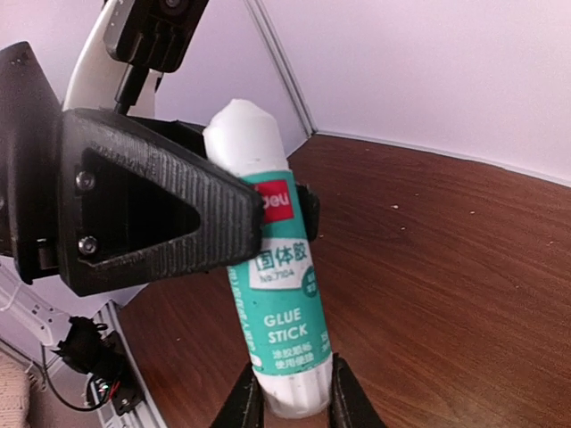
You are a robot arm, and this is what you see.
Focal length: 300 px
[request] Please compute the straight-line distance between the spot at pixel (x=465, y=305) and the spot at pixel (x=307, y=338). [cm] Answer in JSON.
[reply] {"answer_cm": 35.7}
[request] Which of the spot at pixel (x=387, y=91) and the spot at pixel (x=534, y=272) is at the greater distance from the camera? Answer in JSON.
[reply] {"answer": "spot at pixel (x=387, y=91)"}
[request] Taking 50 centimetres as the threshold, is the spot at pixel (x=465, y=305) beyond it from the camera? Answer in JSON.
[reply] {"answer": false}
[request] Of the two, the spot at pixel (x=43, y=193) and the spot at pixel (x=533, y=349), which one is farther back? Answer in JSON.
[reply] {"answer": "spot at pixel (x=533, y=349)"}
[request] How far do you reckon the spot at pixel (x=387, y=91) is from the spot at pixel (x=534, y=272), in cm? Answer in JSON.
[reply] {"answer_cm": 46.4}
